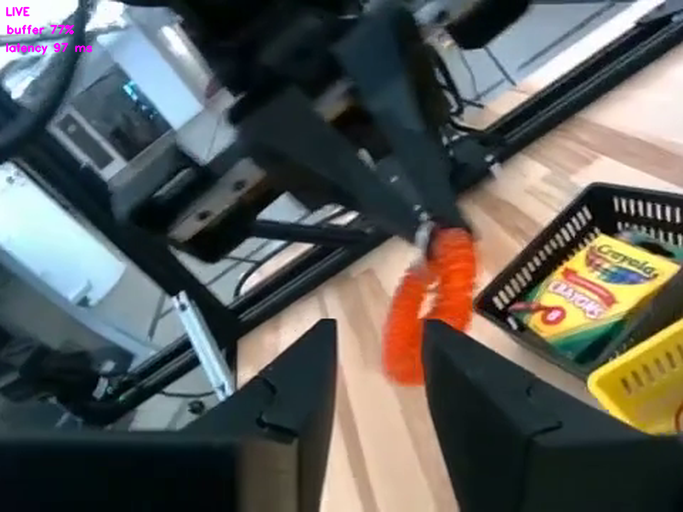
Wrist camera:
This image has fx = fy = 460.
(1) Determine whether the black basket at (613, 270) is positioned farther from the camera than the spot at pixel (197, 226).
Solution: yes
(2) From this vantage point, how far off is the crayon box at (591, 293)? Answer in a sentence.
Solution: That's 33.5 centimeters.
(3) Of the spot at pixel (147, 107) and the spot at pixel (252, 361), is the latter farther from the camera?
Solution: no
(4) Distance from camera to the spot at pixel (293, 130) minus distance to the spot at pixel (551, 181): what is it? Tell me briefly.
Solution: About -35.9 centimeters.
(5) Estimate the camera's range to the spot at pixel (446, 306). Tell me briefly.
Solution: Close to 12.6 centimeters.
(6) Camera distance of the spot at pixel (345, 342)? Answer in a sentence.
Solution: It's 51.8 centimeters away.
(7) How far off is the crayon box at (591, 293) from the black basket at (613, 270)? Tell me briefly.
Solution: approx 2.4 centimeters
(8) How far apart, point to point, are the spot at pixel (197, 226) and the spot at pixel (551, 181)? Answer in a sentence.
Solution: I get 44.2 centimeters.
